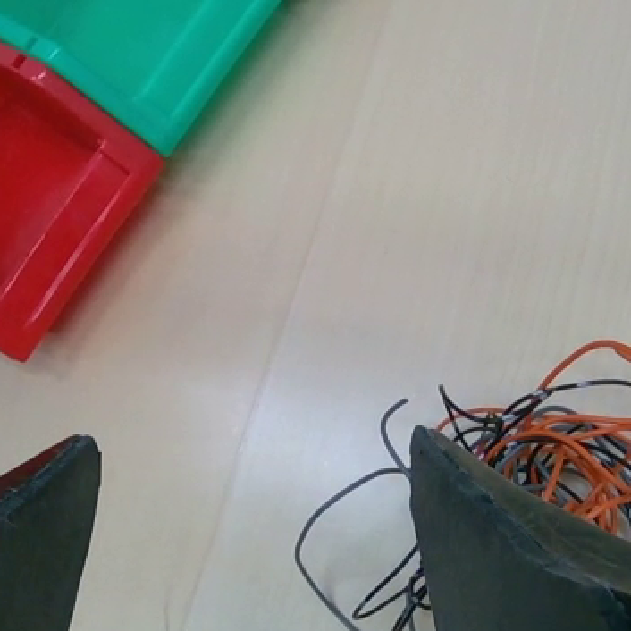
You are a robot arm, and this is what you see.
For alignment with the green bin @ column 143, row 13, what lateral step should the arm take?
a: 71 mm left b: 71 mm right
a
Please say whether the red bin @ column 36, row 152 lies to the right of the robot's hand.
a: Yes b: No
b
tcp to the green bin @ column 143, row 13 along the approach axis, how far
a: 111 mm b: 194 mm c: 591 mm d: 339 mm
d
